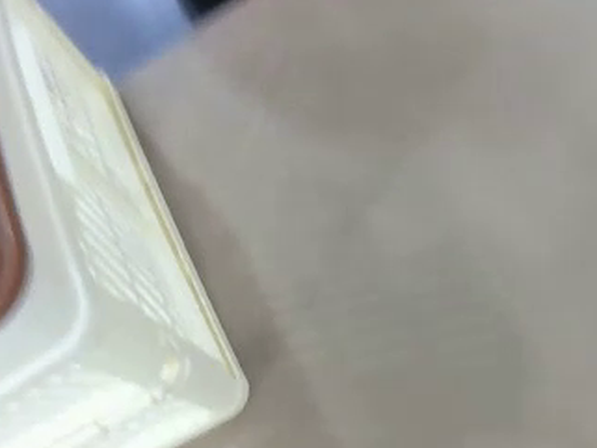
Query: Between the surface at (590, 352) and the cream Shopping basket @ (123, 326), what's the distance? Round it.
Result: 23 cm
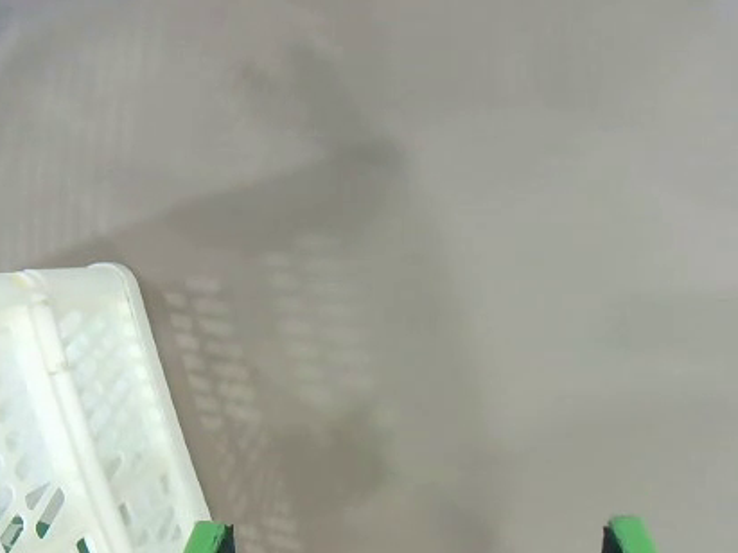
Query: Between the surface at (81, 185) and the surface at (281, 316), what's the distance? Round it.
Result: 13 cm
